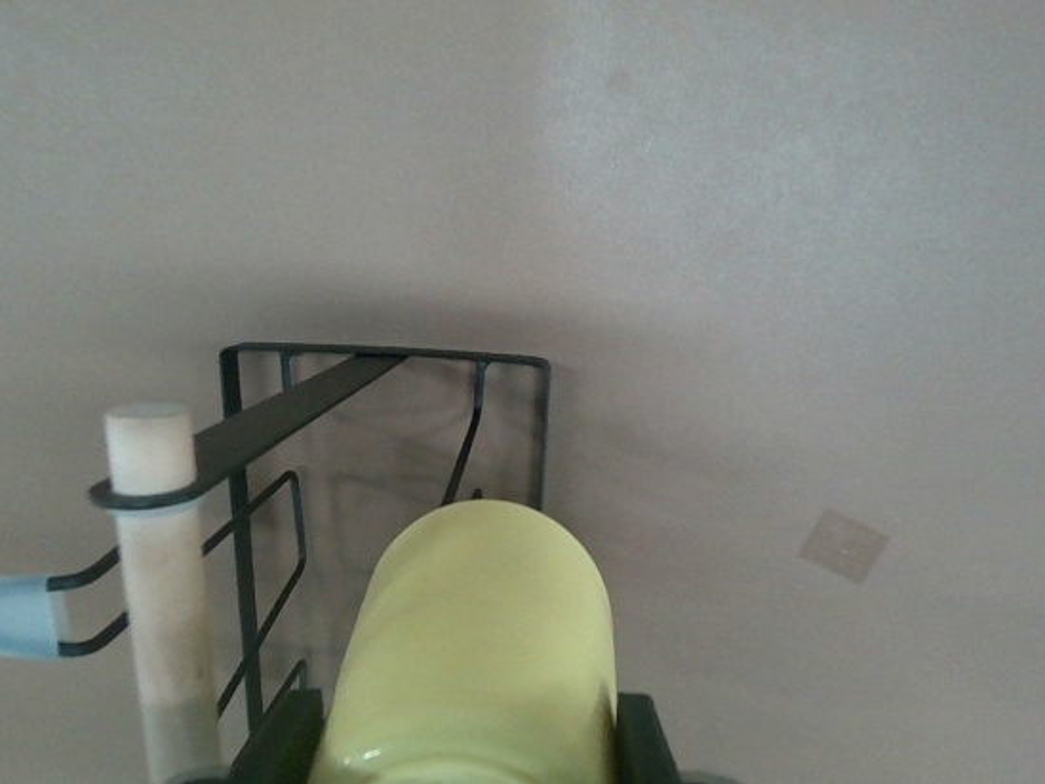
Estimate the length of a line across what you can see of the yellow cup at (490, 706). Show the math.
Actual span ≈ 5.4 cm
Edges: (332, 706), (615, 706)
Span in the image = 615 - 332 = 283 px
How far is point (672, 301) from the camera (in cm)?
28.0
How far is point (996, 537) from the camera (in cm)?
29.5
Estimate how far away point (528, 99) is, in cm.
26.5
